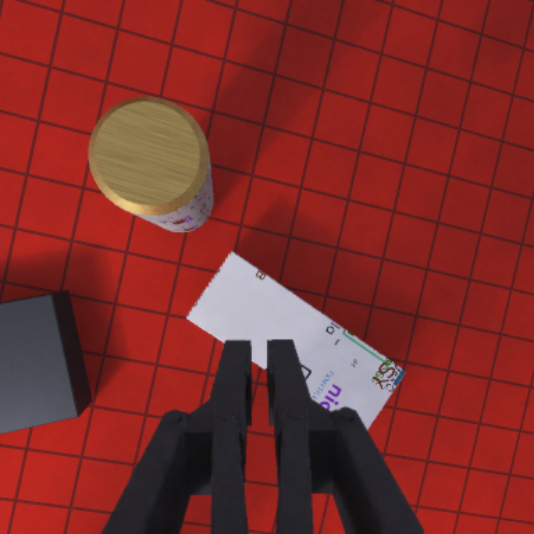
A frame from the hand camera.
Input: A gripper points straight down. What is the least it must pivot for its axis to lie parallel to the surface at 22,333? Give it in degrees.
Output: 90
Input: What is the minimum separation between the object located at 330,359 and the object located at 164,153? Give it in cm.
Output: 3.2
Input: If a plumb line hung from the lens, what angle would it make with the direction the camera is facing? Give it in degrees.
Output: 8
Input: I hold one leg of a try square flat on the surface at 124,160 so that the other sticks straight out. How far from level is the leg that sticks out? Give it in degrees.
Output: 90
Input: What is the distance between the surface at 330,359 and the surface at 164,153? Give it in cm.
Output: 19.5
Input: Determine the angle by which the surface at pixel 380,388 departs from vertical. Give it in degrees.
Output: 90
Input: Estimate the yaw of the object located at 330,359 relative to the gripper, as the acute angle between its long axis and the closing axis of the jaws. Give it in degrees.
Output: 36
